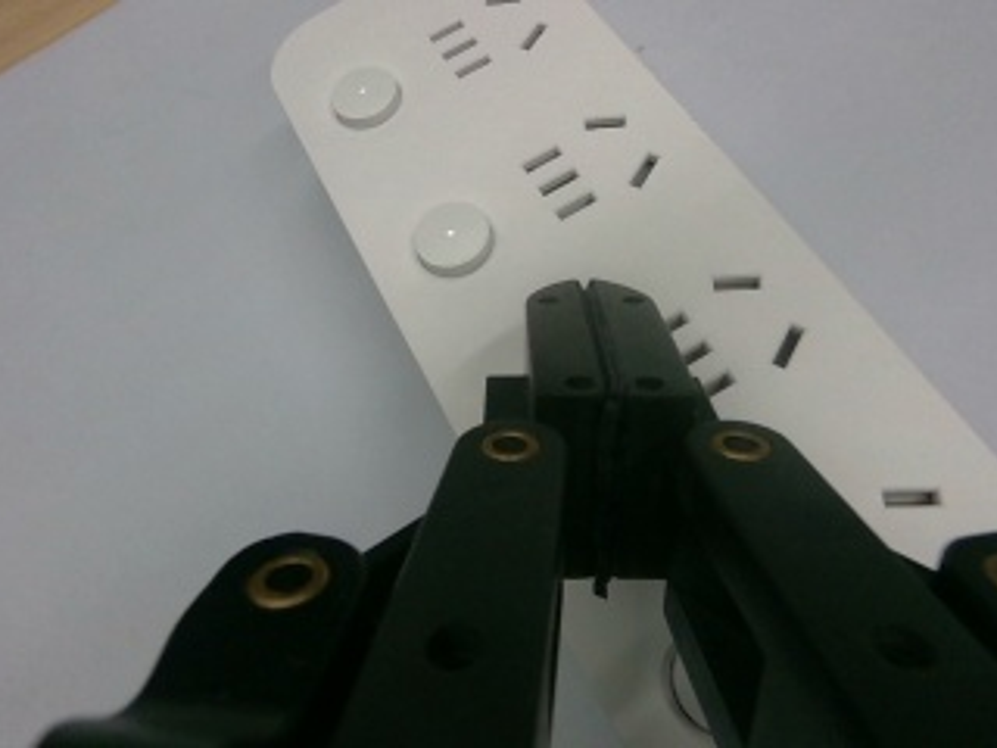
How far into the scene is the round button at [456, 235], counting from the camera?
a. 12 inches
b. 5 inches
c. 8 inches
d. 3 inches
b.
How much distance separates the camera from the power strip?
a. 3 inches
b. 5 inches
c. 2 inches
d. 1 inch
b.
